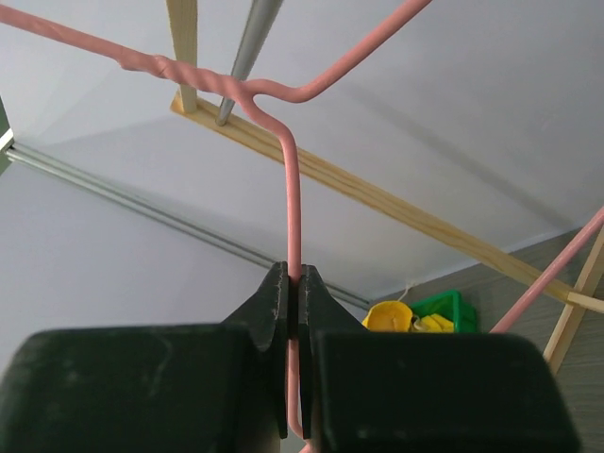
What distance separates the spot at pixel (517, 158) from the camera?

Approx. 50.6 cm.

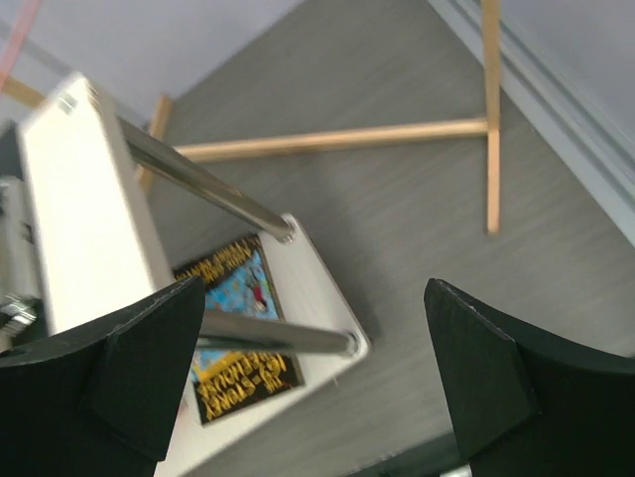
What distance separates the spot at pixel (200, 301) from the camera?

Approx. 14.7 cm.

